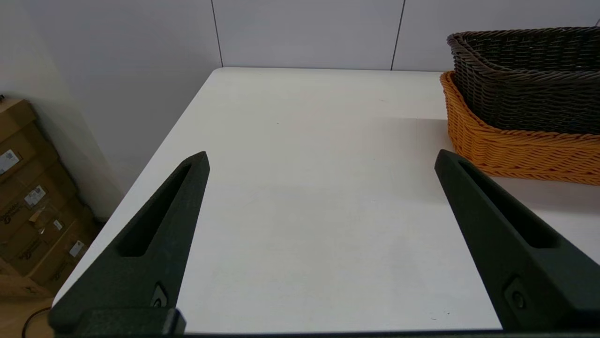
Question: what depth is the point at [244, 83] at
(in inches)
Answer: 25.1 in

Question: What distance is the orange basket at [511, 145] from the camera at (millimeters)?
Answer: 373 mm

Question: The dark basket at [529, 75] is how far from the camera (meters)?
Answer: 0.336 m

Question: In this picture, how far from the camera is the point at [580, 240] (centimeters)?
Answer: 34.1 cm

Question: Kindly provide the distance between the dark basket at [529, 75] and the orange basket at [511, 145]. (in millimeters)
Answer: 84 mm

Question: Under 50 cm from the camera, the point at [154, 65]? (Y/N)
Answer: N

